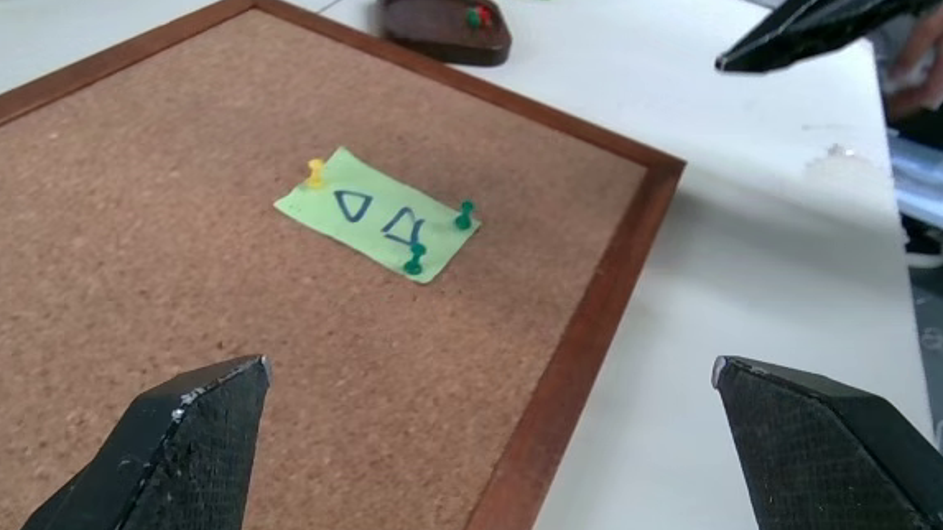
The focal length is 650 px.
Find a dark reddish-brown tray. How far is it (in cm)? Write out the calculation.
Pixel: (445, 23)
Edge pixels: (375, 17), (511, 34)
Size in the image = sqrt((511 - 375)^2 + (34 - 17)^2) = 137 px
True size ≈ 9.2 cm
Distance = focal length * true size / size in the image = 650 * 9.2 / 137 = 43.6 cm
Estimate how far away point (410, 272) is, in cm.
27.0
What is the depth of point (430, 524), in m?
0.20
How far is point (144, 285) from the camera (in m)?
0.24
